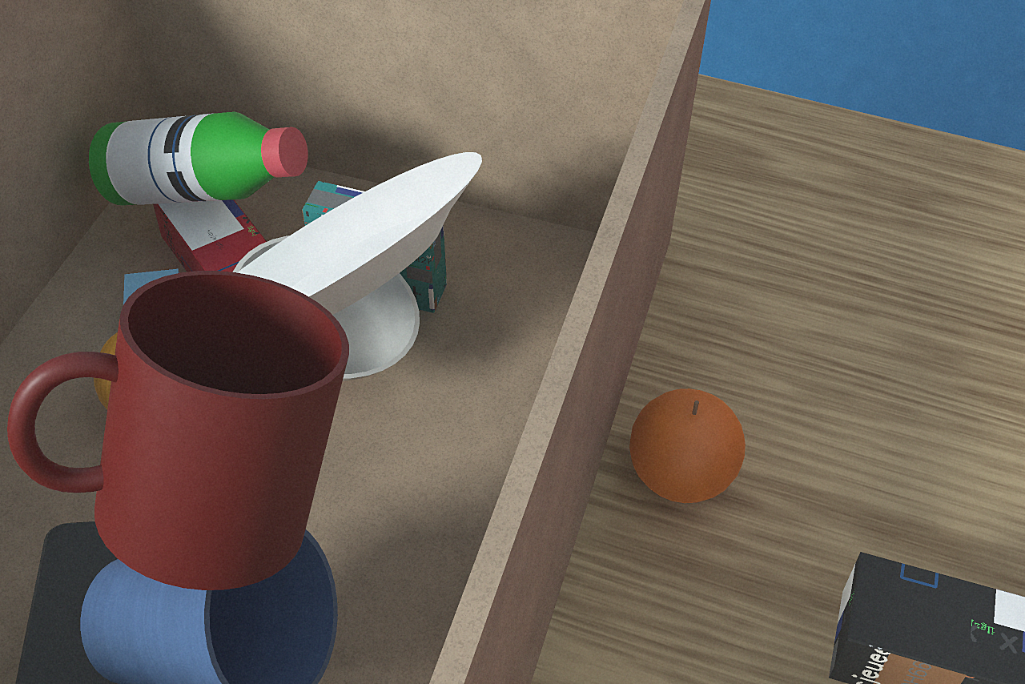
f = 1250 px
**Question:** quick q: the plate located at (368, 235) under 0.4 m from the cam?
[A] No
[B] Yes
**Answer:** A

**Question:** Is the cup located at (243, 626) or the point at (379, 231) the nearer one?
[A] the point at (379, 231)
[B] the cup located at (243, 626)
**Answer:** B

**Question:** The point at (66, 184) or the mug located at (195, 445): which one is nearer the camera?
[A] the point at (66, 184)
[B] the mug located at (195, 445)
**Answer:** B

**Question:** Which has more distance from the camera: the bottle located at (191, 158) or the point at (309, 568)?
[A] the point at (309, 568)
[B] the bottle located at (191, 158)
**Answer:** B

